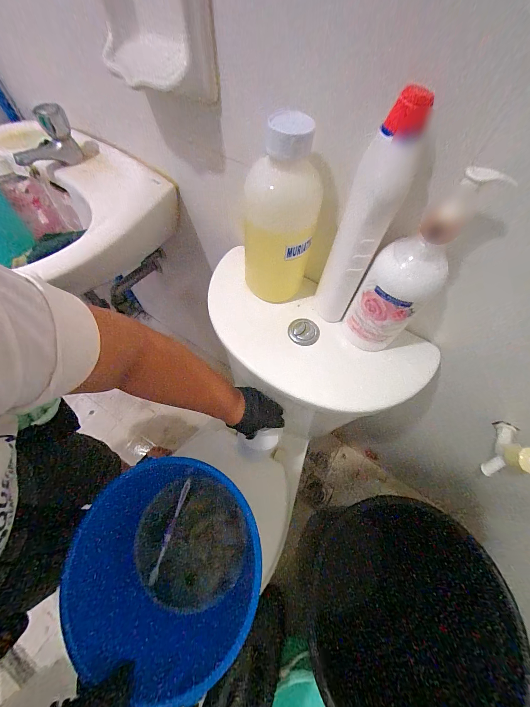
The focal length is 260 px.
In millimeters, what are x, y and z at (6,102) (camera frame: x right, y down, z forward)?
(-607, -590, 612)

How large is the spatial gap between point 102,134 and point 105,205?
0.155m

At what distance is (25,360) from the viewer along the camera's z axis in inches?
7.08

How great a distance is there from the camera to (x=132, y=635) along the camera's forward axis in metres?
0.331

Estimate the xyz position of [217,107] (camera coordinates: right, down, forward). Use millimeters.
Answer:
(-61, -319, 338)

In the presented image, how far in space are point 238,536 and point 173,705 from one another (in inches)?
6.76

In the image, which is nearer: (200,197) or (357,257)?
(357,257)

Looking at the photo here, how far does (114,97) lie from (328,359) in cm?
53.7

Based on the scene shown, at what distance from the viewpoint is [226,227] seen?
0.718 meters

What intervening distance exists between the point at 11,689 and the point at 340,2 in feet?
4.627

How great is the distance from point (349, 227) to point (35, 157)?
0.568m

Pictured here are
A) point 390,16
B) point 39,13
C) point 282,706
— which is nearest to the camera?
point 390,16

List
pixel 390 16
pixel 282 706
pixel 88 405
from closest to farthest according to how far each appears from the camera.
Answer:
pixel 390 16, pixel 282 706, pixel 88 405

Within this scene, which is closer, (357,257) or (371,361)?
(357,257)

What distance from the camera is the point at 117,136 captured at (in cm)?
51.1

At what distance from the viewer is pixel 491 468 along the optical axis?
17.56 inches

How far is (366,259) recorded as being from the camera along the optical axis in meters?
0.309

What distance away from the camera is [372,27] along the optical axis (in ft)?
0.564

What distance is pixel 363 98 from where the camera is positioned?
0.248 meters

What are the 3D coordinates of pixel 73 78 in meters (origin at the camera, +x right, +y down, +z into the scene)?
(-0.320, -0.459, 0.434)

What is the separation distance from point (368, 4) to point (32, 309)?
0.938ft

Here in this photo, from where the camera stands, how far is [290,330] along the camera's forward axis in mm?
410

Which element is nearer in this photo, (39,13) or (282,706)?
(39,13)
